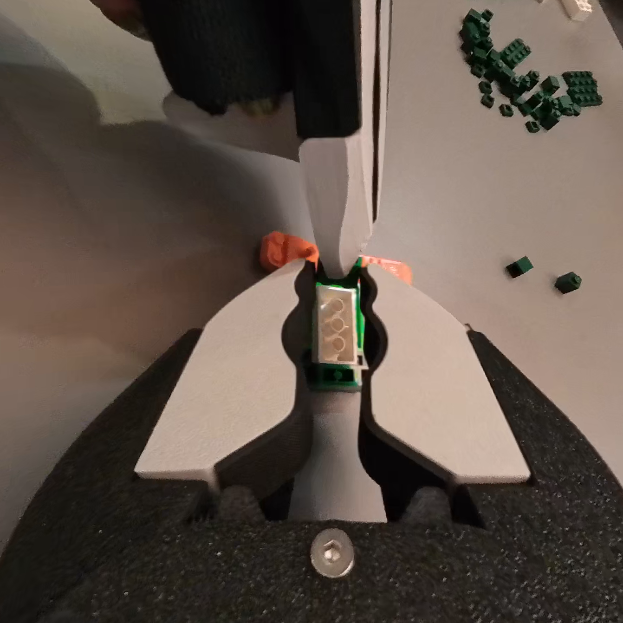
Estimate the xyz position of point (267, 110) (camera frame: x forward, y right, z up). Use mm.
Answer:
(95, -11, 52)

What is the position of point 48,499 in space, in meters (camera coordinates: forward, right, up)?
(0.063, -0.041, -0.029)

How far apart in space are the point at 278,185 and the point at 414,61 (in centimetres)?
14.3

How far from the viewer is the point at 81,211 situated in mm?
152

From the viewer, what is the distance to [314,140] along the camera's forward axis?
8.7 centimetres

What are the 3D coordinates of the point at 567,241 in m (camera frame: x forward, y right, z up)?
(0.226, 0.164, 0.045)

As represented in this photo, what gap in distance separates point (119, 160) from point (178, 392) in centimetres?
12.7

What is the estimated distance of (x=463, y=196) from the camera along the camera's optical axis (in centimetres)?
21.1

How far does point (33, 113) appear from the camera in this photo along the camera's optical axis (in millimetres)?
157

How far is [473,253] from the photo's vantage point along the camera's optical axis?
0.661 feet

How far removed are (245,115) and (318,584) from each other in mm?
101

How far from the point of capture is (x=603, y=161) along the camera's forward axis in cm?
26.1

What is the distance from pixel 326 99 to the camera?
0.260 feet

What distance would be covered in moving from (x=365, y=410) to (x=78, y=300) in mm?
120

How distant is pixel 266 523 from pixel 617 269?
0.913ft

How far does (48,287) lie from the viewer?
14.1 centimetres

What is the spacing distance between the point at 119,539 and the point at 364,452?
0.141ft

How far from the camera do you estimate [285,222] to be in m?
0.175
